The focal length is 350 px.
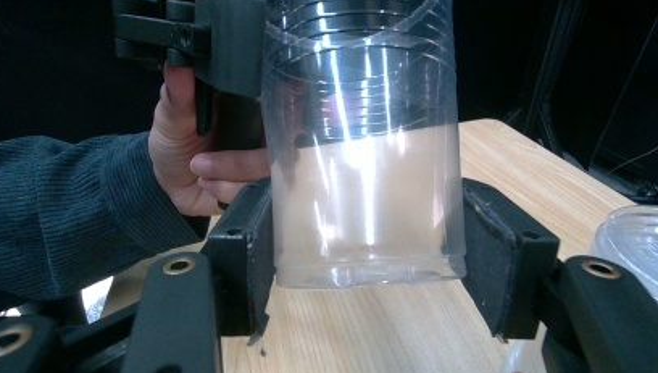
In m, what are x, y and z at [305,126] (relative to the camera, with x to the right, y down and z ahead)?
(-0.005, -0.014, 0.081)

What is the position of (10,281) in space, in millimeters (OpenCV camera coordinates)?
(-221, 66, 242)

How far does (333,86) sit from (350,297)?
278mm

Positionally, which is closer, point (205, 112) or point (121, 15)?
point (121, 15)

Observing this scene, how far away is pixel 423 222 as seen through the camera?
0.08 m

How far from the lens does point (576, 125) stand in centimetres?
137.5

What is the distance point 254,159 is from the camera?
0.19 metres

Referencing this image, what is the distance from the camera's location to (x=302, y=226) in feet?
0.27

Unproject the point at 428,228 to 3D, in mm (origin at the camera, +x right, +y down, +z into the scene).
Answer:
(23, 10, 80)

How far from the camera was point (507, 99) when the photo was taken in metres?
1.42

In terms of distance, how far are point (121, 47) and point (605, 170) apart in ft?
5.74

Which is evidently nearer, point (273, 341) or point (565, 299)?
point (565, 299)

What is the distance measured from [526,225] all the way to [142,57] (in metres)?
0.13

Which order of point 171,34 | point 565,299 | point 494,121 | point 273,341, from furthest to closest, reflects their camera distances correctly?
point 494,121 > point 273,341 > point 171,34 > point 565,299

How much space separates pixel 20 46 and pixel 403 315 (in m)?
0.99

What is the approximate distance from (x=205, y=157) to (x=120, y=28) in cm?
8.1

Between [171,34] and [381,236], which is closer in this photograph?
[381,236]

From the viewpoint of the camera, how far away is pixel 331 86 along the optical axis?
0.260 ft

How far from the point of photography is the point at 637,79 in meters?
1.21

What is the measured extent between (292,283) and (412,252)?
2.8 centimetres

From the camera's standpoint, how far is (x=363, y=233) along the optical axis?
7.8 cm

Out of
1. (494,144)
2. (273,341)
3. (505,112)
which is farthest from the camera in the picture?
(505,112)

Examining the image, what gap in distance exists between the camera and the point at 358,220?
0.08 metres
